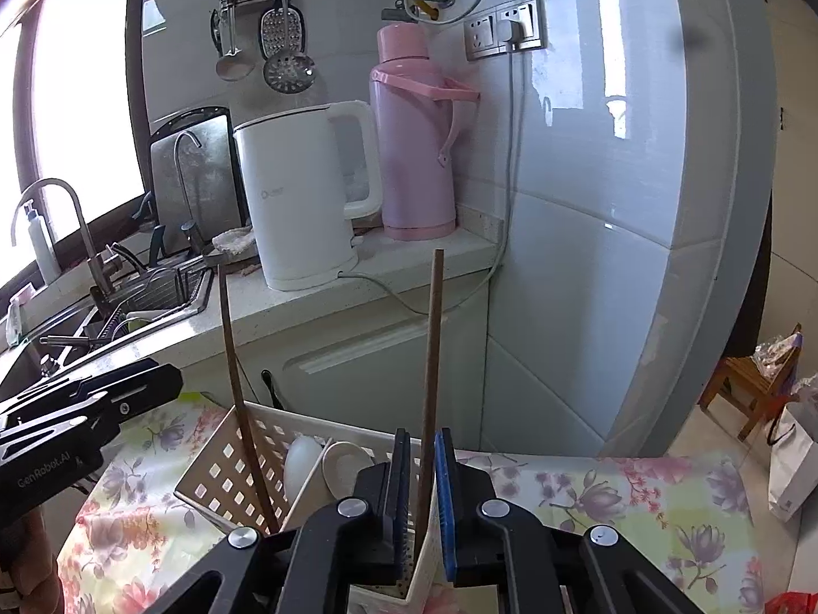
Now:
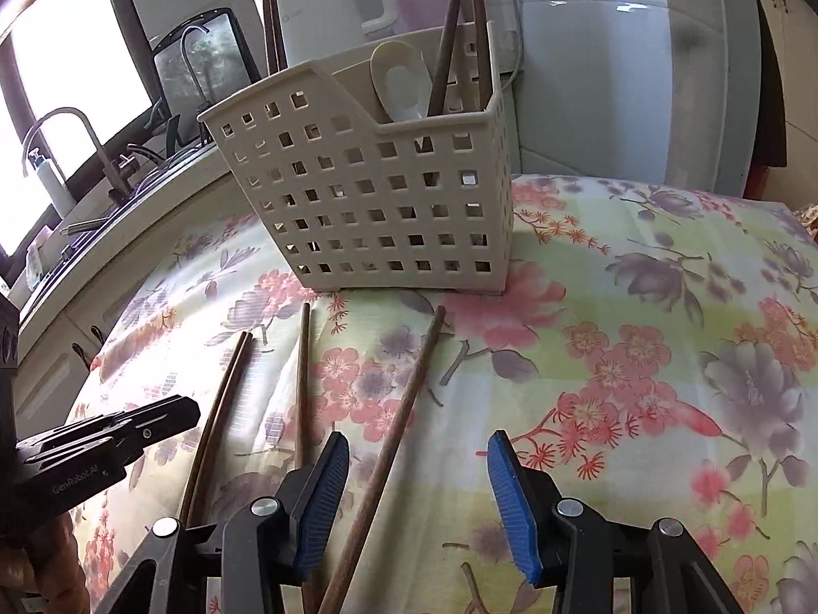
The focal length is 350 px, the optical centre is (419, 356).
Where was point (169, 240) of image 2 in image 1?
hidden
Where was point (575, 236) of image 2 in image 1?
hidden
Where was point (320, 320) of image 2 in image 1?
hidden
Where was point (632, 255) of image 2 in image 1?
hidden
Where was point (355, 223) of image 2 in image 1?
hidden
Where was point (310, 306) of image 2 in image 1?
hidden
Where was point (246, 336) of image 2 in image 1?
hidden
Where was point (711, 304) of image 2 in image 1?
out of view
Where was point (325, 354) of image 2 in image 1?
out of view
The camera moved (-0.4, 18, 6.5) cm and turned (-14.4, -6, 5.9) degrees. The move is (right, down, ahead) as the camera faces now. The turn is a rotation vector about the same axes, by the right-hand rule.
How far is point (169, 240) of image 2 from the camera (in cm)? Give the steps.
Match in image 1: hidden, so can't triangulate
Depth ≈ 41.1 cm
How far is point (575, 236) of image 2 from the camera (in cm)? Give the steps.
Match in image 1: hidden, so can't triangulate
Depth ≈ 21.6 cm
